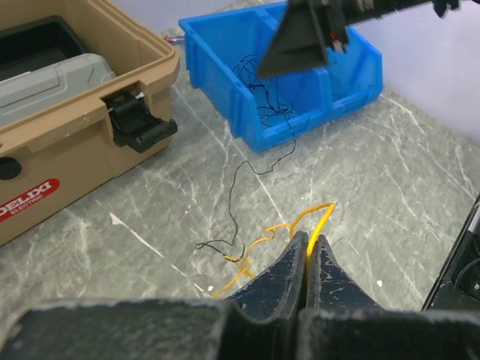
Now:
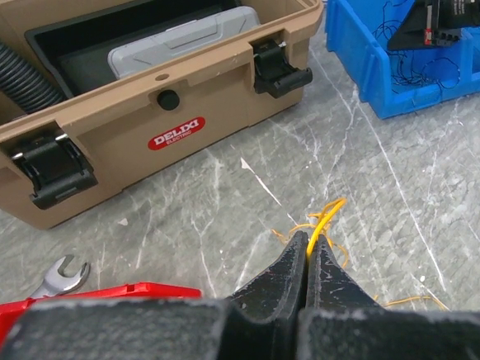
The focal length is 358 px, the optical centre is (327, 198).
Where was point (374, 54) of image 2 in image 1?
[238, 94]
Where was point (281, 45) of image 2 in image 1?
[139, 97]
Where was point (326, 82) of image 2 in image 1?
[195, 121]
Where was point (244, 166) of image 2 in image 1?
[115, 221]
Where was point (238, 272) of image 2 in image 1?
hidden
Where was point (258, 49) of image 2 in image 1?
[112, 102]
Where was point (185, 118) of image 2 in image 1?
[33, 183]
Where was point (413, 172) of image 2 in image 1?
[293, 201]
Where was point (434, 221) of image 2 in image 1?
hidden
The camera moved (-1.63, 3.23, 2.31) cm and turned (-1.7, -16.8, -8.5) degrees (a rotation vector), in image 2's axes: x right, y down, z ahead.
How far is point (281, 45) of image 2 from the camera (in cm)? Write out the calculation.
In image 1: (139, 97)
Lens distortion: small
With the camera's turn undone = (139, 97) rotated by (1.7, 16.8, 8.5) degrees = (272, 78)
Shift in y = 78 - 45 = 33 px
Pixels from centre = 78 - 198 = -120 px
Depth = (focal length · move down - pixels from centre · move ahead) / shift = (358 · 3.23 - (-120) · 2.31) / 33 = (1156.34 - (-277.2)) / 33 = 1433.54 / 33 = 43.4 cm
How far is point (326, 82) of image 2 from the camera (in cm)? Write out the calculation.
In image 1: (195, 121)
Lens distortion: small
With the camera's turn undone = (195, 121) rotated by (1.7, 16.8, 8.5) degrees = (317, 104)
Shift in y = 104 - 82 = 22 px
Pixels from centre = 104 - 198 = -94 px
Depth = (focal length · move down - pixels from centre · move ahead) / shift = (358 · 3.23 - (-94) · 2.31) / 22 = (1156.34 - (-217.14)) / 22 = 1373.48 / 22 = 62.4 cm
